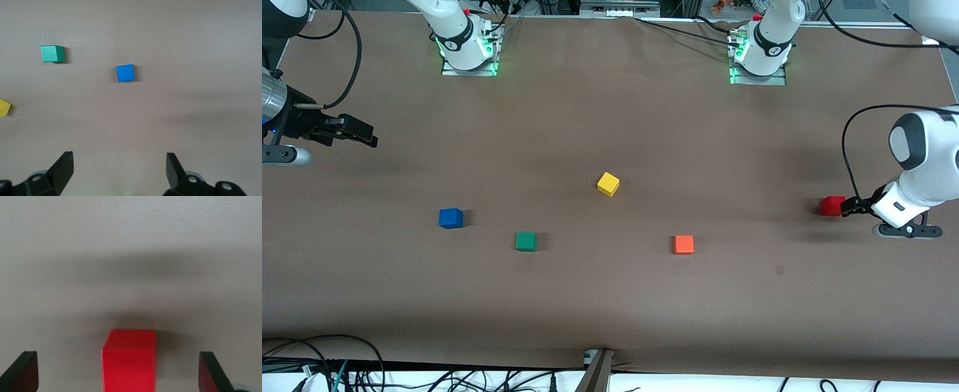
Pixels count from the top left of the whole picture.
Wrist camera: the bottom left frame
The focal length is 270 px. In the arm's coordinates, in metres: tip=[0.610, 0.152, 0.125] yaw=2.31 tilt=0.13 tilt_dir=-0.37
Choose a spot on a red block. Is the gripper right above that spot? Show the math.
Red block: pixel (129, 374)
Spot straight below the gripper: (140, 297)
Gap right in the picture: about -0.006 m
Gap up in the picture: about -0.055 m
Picture right, in the arm's axes = (cos(yaw), sin(yaw)) = (cos(2.31), sin(2.31)) = (-0.674, 0.739)
Picture up, in the arm's axes = (-sin(yaw), cos(yaw)) = (-0.739, -0.674)
Move = gap right * picture right + gap up * picture up = -0.006 * (-0.674, 0.739) + (-0.055) * (-0.739, -0.674) = (0.045, 0.033) m
Goal = tip + move = (0.610, 0.152) + (0.045, 0.033) = (0.655, 0.185) m
Length of the move = sqrt(0.045^2 + 0.033^2) = 0.056 m
Lined up (within 0.02 m)? 0.056 >= 0.02, so no
